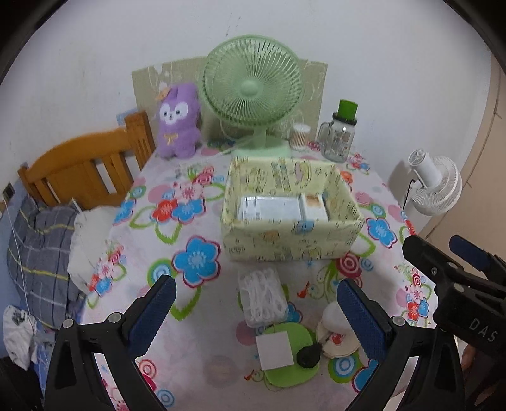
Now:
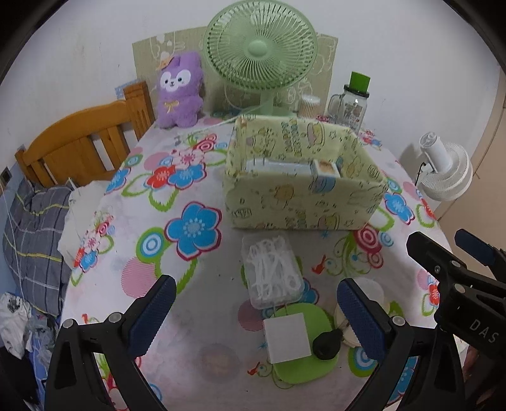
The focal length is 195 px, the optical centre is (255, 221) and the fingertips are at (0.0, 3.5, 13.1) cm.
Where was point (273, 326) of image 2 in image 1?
[263, 341]
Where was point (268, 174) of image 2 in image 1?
[257, 222]
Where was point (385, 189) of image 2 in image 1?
[361, 224]
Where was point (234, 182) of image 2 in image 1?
[229, 229]
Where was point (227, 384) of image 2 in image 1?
[228, 388]
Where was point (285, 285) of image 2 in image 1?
[273, 309]
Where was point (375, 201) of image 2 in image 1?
[352, 235]
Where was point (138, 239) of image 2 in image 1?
[148, 269]
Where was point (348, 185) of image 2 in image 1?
[325, 226]
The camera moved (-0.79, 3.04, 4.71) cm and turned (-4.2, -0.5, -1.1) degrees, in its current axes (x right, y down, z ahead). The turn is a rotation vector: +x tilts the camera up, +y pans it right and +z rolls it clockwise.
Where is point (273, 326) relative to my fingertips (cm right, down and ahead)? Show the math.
Match in image 1: (263, 341)
Lens distortion: significant, but it mostly cancels in the depth
Corrected for the turn = (263, 341) rotated by (4.2, 0.5, 1.1) degrees = (262, 322)
Disparity in x = 262 - 273 = -11 px
Pixels from centre = 262 - 255 = 7 px
Depth = (focal length × move right - pixels from centre × move ahead) / disparity = (195 × (-0.79) - 7 × 4.71) / (-11) = (-154.05 - 32.97) / (-11) = -187.02 / (-11) = 17.0 cm
Right of the camera ≈ 1.8 cm
Down from the camera ≈ 10.3 cm
Offset = (right, down, depth) - fingertips = (1.8, 10.3, 17.0) - (0.0, 3.5, 13.1) = (1.8, 6.8, 3.9) cm
Would the fingertips close on that exact spot? no
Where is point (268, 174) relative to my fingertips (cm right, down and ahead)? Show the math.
Match in image 1: (257, 222)
Lens distortion: small
Corrected for the turn = (257, 222) rotated by (4.2, 0.5, 1.1) degrees = (259, 208)
Disparity in y = 208 - 174 = 34 px
Pixels from centre = 208 - 221 = -13 px
Depth = (focal length × move down - pixels from centre × move ahead) / disparity = (195 × 3.04 - (-13) × 4.71) / 34 = (592.8 - (-61.23)) / 34 = 654.03 / 34 = 19.2 cm
Right of the camera = (x - centre x) × depth / focal length = (268 - 255) × 19.2 / 195 = 1.3 cm
Down from the camera = (y - centre y) × depth / focal length = (174 - 221) × 19.2 / 195 = -4.6 cm
Offset = (right, down, depth) - fingertips = (1.3, -4.6, 19.2) - (0.0, 3.5, 13.1) = (1.3, -8.1, 6.1) cm
Would the fingertips close on that exact spot? no
